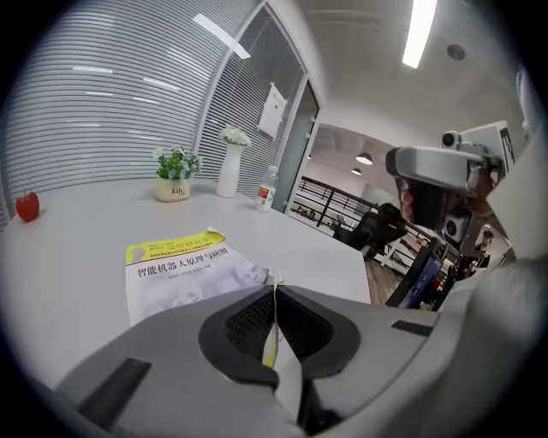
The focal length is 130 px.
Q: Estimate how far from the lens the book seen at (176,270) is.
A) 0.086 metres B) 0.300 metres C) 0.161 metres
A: C
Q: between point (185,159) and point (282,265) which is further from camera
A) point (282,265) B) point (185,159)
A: B
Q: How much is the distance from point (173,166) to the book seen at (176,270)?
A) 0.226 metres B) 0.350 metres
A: B
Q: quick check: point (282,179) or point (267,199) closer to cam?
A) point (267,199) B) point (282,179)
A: A
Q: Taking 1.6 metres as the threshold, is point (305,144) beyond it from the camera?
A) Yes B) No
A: A
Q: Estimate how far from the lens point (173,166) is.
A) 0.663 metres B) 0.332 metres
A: B
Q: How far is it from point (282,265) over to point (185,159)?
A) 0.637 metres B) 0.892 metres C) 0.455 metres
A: C
